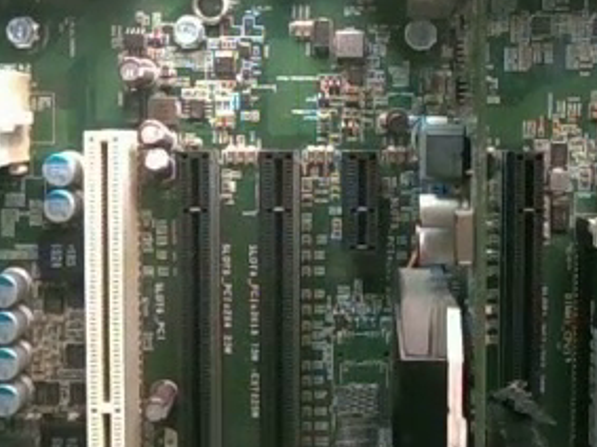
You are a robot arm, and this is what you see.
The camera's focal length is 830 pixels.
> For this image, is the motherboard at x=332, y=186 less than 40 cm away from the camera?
yes
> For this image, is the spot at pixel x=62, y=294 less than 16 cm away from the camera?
no
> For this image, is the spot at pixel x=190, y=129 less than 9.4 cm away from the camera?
no
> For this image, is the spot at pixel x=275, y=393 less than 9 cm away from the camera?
no
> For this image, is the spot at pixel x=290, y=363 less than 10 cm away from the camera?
no
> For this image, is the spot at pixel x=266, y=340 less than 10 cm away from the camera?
no
